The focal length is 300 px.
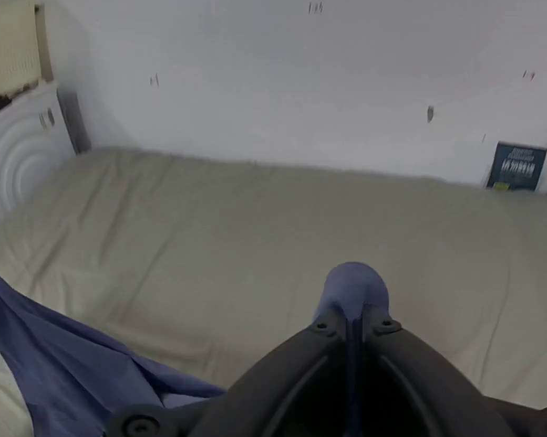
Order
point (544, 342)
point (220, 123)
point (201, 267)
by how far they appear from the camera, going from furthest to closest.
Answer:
1. point (220, 123)
2. point (201, 267)
3. point (544, 342)

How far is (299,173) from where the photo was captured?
0.888m

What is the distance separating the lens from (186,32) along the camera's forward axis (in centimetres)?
86.0

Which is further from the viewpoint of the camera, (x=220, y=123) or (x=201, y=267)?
(x=220, y=123)

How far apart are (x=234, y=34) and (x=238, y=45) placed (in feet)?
0.132

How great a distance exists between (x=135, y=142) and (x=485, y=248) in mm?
1372

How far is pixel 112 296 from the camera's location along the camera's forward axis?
0.592 meters

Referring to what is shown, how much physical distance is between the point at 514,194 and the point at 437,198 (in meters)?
0.261

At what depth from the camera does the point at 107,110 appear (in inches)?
48.76

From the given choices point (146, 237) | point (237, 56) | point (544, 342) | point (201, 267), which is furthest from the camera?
point (237, 56)

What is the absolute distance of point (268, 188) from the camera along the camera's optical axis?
84.6 cm

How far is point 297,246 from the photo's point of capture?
649mm

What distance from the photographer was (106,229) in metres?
0.777

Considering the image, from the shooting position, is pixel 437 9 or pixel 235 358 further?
pixel 437 9

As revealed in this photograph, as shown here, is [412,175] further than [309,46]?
Yes

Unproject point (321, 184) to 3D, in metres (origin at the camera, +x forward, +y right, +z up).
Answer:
(0.831, 0.135, 0.095)

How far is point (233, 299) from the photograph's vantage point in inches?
22.03

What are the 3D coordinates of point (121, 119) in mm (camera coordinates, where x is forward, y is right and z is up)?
(1227, -713, 413)

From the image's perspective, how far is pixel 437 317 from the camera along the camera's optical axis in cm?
44.5

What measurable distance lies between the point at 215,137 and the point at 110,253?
563mm

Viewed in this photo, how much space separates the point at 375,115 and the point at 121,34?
103.9 centimetres

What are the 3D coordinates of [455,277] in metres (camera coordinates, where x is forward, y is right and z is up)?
(0.498, 0.344, -0.126)

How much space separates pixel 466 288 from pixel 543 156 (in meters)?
0.574
